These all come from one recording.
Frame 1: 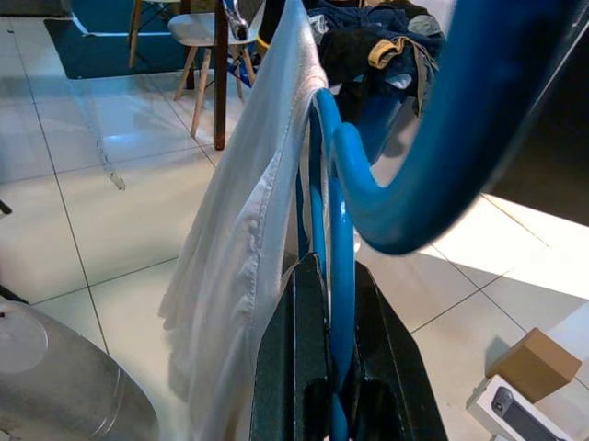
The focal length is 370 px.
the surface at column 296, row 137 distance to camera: 14 cm.
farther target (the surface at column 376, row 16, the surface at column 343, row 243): The surface at column 376, row 16.
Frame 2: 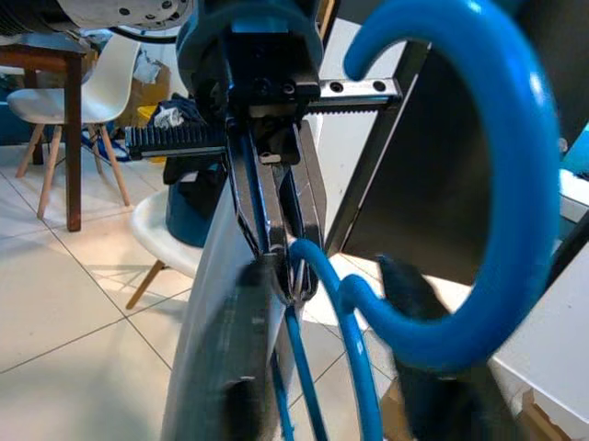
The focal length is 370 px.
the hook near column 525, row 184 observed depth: 7 cm.
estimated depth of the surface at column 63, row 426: 85 cm.
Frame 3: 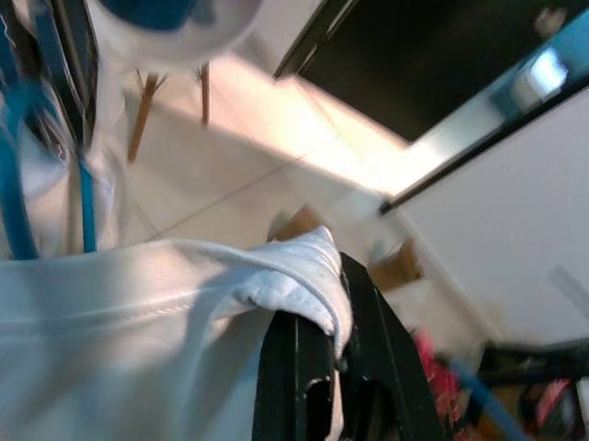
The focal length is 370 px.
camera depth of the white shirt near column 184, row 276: 9 cm.
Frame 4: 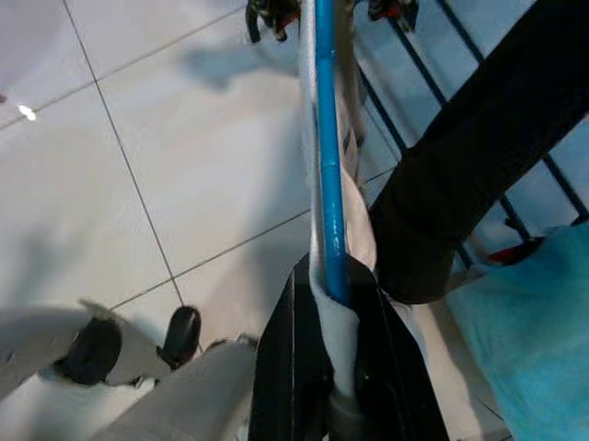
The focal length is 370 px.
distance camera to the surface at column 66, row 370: 42 cm.
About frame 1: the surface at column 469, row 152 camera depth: 6 cm.
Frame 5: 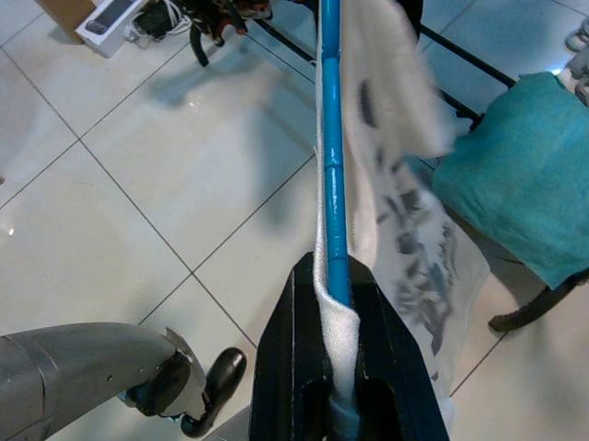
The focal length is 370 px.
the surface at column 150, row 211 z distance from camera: 93 cm.
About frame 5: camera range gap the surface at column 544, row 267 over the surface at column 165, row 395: 14 cm.
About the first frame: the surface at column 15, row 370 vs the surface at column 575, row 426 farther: The surface at column 575, row 426.
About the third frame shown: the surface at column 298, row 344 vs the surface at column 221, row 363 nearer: The surface at column 298, row 344.
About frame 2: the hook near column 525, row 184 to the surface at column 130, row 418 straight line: 107 cm.
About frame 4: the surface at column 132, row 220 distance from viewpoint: 82 cm.
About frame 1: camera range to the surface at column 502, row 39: 5 cm.
